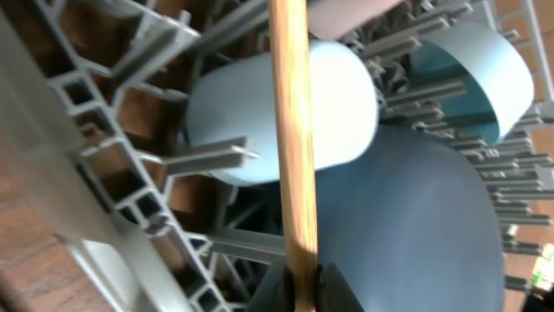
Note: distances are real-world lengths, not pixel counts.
distance from the spot at (128, 35) to the spot at (284, 1) is roughly 165 mm
From the viewpoint of this photo, the spot at (284, 1) is 76 mm away.
Relative to the camera, the spot at (128, 35) sits at a depth of 212 mm.
As far as I can tell, the spot at (492, 43) is 268 mm from the camera.
